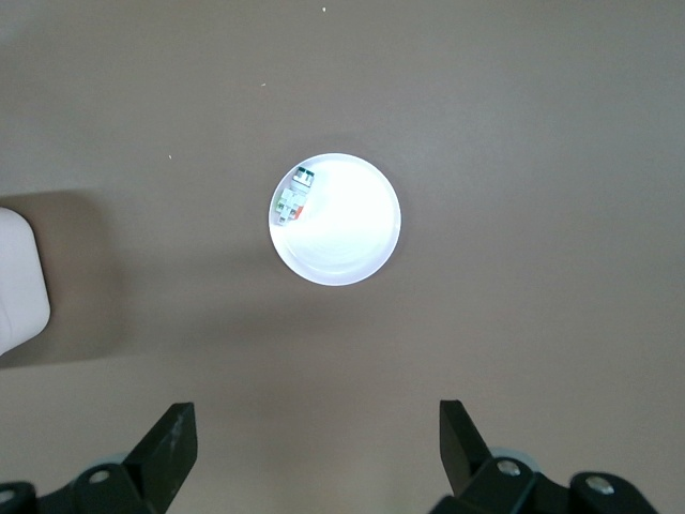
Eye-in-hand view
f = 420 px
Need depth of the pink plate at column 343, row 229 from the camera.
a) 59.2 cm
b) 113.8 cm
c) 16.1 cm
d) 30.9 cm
a

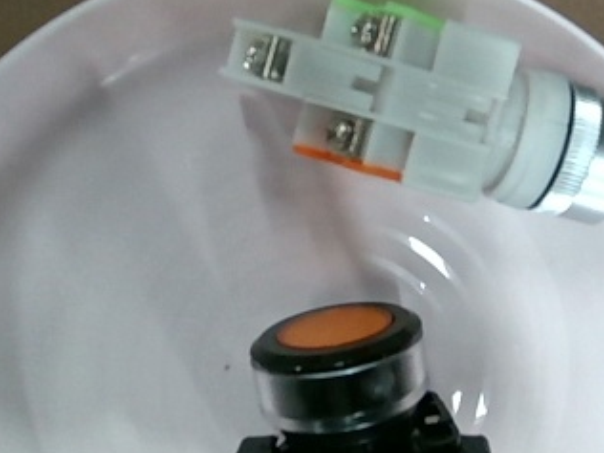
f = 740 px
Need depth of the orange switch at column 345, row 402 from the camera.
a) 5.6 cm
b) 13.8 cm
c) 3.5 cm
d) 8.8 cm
b

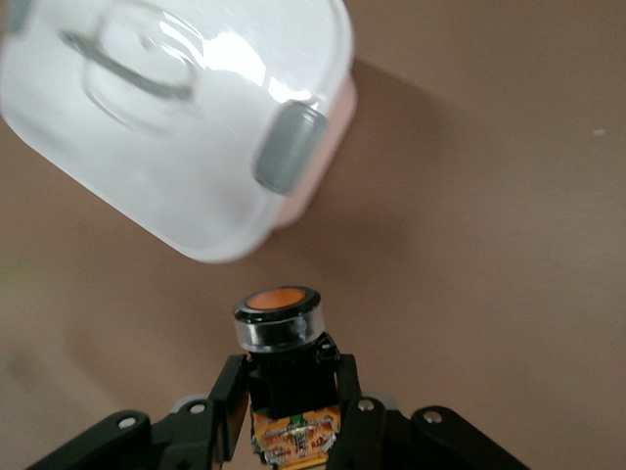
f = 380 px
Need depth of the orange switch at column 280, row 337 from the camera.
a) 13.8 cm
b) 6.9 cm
a

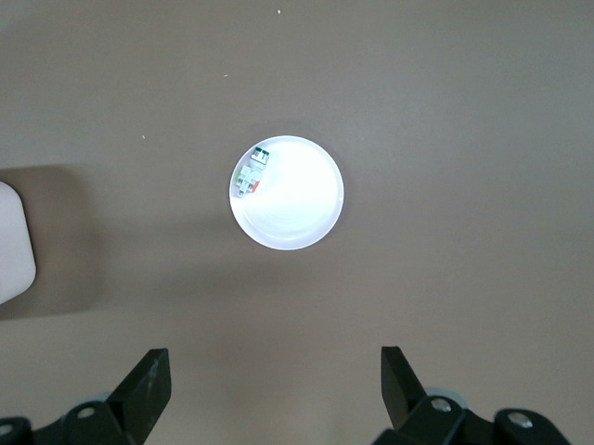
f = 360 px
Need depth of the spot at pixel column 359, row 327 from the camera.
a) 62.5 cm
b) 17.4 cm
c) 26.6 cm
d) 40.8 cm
a

